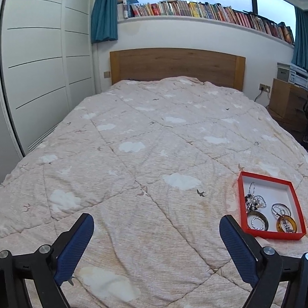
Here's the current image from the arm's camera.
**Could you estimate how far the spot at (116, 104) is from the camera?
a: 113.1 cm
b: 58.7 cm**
a

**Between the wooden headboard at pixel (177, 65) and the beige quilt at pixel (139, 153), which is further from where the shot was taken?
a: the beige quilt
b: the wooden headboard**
b

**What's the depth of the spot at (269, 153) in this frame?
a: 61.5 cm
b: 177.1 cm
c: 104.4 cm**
a

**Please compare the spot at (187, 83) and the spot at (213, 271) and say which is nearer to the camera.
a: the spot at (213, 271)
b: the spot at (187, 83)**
a

